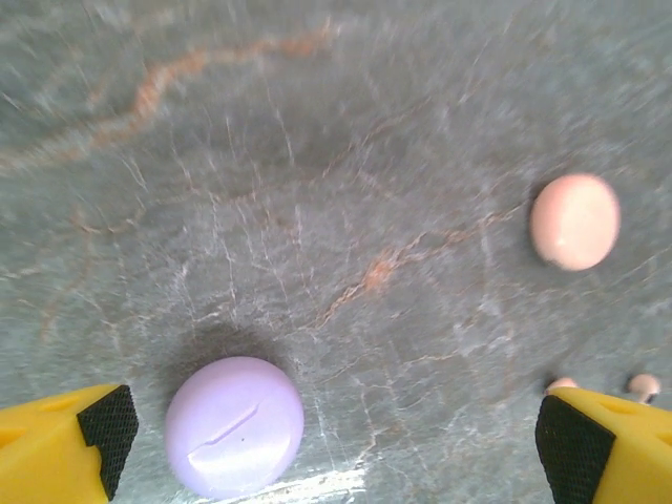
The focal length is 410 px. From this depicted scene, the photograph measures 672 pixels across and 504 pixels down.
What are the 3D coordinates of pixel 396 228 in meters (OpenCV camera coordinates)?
(0.029, -0.011, 0.185)

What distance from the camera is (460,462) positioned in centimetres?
20.4

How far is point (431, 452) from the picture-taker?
196 millimetres

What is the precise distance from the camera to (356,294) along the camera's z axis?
17.8cm

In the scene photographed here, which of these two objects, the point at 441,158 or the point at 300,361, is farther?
the point at 441,158

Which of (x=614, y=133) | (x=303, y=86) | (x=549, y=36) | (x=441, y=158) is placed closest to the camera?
(x=303, y=86)

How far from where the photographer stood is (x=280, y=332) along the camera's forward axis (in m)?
0.166

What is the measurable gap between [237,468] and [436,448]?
10.3 centimetres

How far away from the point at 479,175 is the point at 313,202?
0.088 meters

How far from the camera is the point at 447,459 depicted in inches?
7.90

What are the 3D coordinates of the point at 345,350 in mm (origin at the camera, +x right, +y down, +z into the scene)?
(6, 42, 177)

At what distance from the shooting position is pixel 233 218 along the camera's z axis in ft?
0.516

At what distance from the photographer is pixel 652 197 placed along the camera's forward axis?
0.257 meters

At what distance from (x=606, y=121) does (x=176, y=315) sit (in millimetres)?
254

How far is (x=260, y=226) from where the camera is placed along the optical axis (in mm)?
162

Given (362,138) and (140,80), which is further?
(362,138)

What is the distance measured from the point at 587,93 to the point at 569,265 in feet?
0.333

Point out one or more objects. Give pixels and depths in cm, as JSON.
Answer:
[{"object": "lilac case", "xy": [234, 425], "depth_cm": 14.0}]
